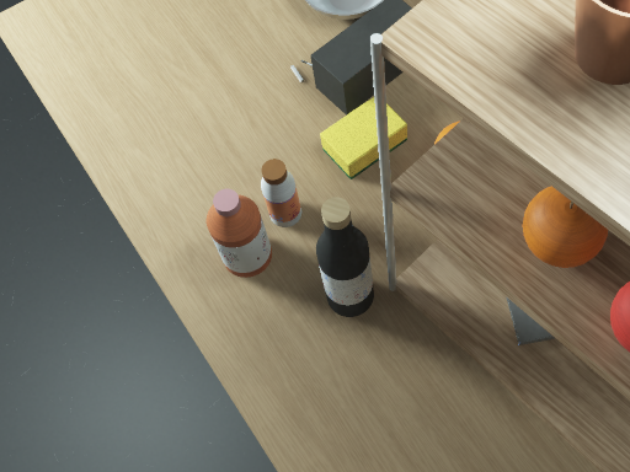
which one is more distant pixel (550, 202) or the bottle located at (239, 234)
the bottle located at (239, 234)
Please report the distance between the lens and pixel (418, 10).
72.0 centimeters
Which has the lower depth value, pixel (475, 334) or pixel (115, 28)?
pixel (475, 334)
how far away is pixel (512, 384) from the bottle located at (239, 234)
36.8 centimeters
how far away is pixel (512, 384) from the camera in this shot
106.8 centimeters
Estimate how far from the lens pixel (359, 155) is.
120.2 centimeters
